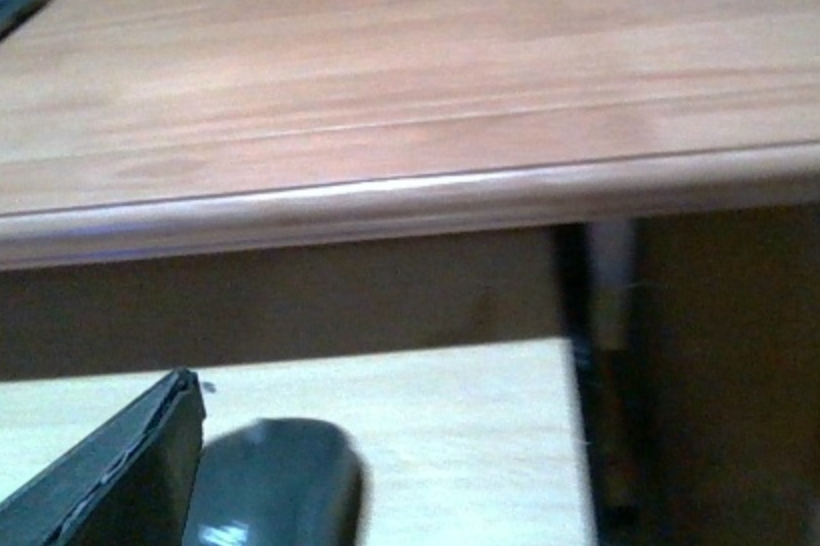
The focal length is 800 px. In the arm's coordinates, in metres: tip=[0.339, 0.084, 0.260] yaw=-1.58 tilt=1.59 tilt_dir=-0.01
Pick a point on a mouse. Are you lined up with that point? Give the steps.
Mouse: at (259, 545)
Going straight down, the gripper lands: below the picture
Error right in the picture ≈ -0.077 m
Error up in the picture ≈ 0.069 m
Picture right, in the arm's axes = (cos(yaw), sin(yaw)) = (cos(-1.58), sin(-1.58)) = (-0.009, -1.000)
Picture up, in the arm's axes = (-sin(yaw), cos(yaw)) = (1.000, -0.009)
Move = error right × picture right + error up × picture up = -0.077 × (-0.009, -1.000) + 0.069 × (1.000, -0.009) = (0.070, 0.076) m
Target = tip + move = (0.339, 0.084) + (0.070, 0.076) = (0.409, 0.160) m
Distance to move = √(0.070² + 0.076²) = 0.103 m
Lined up (within 0.02 m)? 0.103 ≥ 0.02, so no
